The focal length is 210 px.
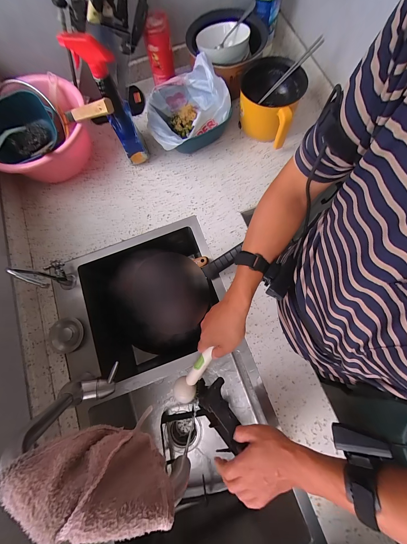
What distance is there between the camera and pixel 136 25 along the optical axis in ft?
1.71

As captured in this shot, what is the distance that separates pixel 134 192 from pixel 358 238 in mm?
572

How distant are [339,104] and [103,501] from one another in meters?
0.44

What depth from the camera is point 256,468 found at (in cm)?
35.0

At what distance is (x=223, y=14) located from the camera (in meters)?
0.64

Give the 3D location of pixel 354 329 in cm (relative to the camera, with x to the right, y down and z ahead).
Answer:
(19.3, 7.4, 27.4)

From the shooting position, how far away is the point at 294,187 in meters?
0.34

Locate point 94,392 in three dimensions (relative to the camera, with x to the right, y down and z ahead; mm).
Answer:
(-217, 241, 427)

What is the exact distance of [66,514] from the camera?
0.527 ft

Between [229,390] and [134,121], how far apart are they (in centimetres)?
90.7

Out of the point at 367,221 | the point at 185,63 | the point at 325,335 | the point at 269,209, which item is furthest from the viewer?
the point at 185,63

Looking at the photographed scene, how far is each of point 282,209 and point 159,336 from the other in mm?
424

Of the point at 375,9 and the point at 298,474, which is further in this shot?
the point at 375,9

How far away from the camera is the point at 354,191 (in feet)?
0.77

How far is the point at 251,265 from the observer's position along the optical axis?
1.205 feet

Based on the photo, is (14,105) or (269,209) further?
(14,105)

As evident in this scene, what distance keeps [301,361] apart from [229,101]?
0.69m

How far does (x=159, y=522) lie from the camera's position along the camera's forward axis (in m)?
0.19

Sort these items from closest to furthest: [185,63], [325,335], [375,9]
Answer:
1. [325,335]
2. [375,9]
3. [185,63]

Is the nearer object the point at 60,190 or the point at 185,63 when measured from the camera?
the point at 60,190

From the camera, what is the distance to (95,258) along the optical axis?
57.9cm

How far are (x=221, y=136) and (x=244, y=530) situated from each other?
3.380ft

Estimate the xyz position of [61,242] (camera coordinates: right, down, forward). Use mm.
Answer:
(-396, -82, 595)
